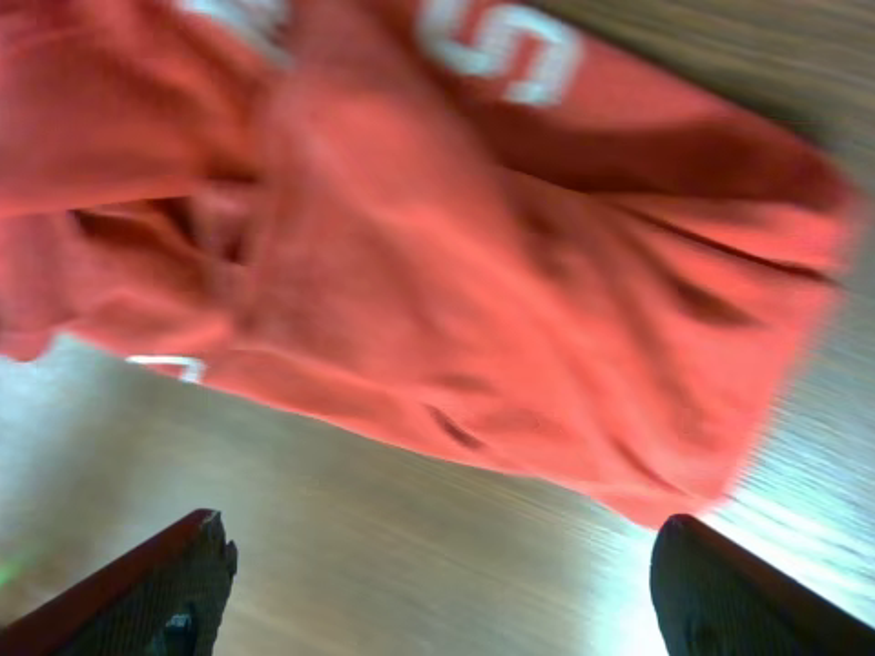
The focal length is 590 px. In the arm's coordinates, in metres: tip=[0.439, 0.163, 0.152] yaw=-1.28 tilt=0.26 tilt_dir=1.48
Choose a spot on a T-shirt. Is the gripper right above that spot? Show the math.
T-shirt: pixel (385, 210)
Where the gripper would land: (524, 318)
Error right in the picture ≈ -0.048 m
Error up in the picture ≈ 0.035 m
Picture right, in the arm's axes = (cos(yaw), sin(yaw)) = (cos(-1.28), sin(-1.28)) = (0.287, -0.958)
Picture up, in the arm's axes = (-sin(yaw), cos(yaw)) = (0.958, 0.287)
Move = error right × picture right + error up × picture up = -0.048 × (0.287, -0.958) + 0.035 × (0.958, 0.287) = (0.020, 0.056) m
Target = tip + move = (0.439, 0.163) + (0.020, 0.056) = (0.459, 0.219) m
Distance to move = √(0.020² + 0.056²) = 0.059 m
Lined up (within 0.02 m)? 0.059 ≥ 0.02, so no
